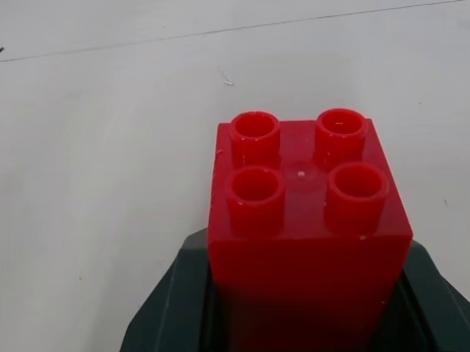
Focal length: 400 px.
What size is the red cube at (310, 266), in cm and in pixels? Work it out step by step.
Actual span: about 4.7 cm
Edge pixels: (305, 121), (313, 350)
Span in pixels = sqrt((313 - 305)^2 + (350 - 121)^2) = 229 px
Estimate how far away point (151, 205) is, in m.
0.114
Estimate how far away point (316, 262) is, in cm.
6.3
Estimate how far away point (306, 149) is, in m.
0.080
